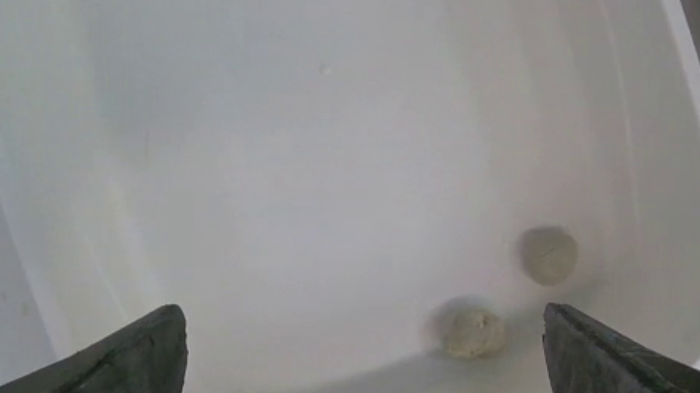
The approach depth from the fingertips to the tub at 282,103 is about 0.22 m.
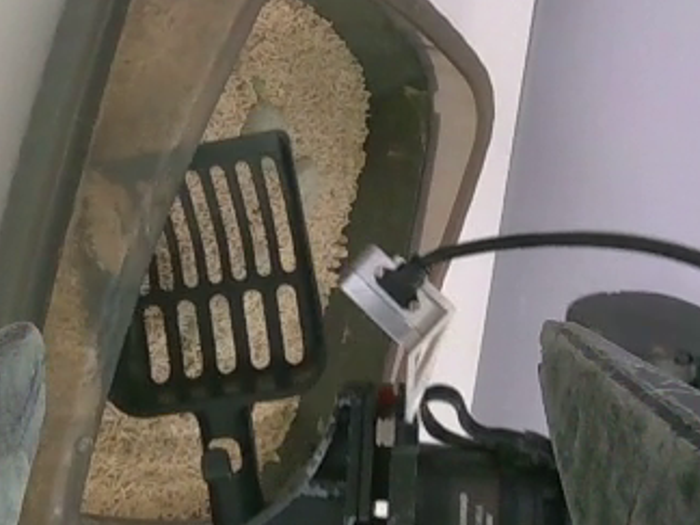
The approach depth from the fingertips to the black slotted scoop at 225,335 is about 0.12 m.
